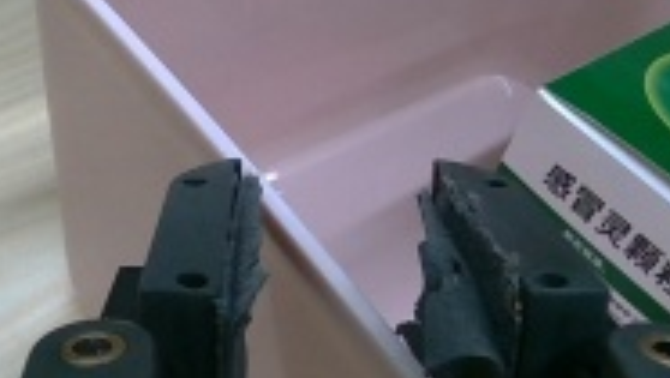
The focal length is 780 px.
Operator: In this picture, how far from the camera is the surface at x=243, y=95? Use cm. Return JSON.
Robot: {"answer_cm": 23.6}
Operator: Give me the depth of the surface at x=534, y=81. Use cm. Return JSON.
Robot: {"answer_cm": 32.3}
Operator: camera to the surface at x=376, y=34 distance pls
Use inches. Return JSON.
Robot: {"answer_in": 10.3}
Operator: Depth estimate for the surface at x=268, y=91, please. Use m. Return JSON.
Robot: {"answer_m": 0.243}
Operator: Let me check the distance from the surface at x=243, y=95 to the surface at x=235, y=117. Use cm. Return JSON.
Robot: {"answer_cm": 0.8}
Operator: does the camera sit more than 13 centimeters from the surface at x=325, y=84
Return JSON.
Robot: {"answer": true}
